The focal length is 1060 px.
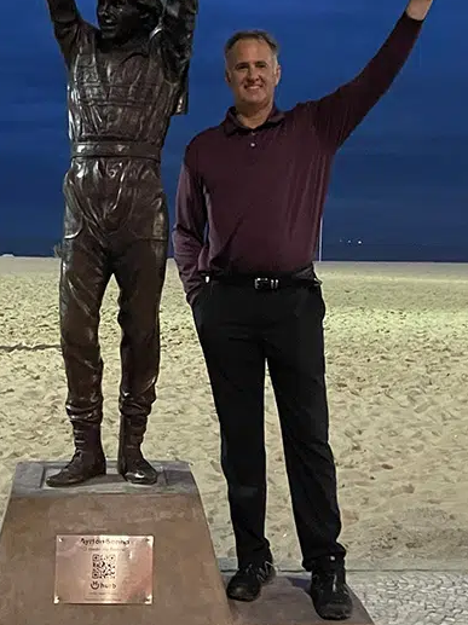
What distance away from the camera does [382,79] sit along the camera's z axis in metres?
3.28

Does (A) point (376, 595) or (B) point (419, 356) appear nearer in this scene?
(A) point (376, 595)

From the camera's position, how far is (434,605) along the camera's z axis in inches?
187

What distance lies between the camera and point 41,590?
3211 mm

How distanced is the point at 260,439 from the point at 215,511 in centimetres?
286

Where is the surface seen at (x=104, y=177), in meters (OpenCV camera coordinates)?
(-0.42, -0.44, 3.39)

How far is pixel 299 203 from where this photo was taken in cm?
329

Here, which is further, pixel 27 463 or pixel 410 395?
pixel 410 395

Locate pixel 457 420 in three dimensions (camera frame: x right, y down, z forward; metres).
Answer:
(1.81, 0.87, 8.78)

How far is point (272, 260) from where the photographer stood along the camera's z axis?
3.27 meters

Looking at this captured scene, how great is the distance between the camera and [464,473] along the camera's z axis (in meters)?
7.24

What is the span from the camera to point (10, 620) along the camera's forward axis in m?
3.19

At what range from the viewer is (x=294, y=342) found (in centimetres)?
329

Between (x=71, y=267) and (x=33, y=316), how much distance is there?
12.7 metres

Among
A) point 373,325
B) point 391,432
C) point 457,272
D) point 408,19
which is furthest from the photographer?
point 457,272

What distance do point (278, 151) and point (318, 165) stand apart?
0.14 meters

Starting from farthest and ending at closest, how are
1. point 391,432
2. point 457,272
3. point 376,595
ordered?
point 457,272
point 391,432
point 376,595

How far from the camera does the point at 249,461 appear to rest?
3.47m

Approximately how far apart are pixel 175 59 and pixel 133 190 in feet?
1.57

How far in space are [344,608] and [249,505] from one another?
43cm

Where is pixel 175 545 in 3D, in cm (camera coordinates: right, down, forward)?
(-18, 71, 327)

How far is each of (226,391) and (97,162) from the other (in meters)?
0.85
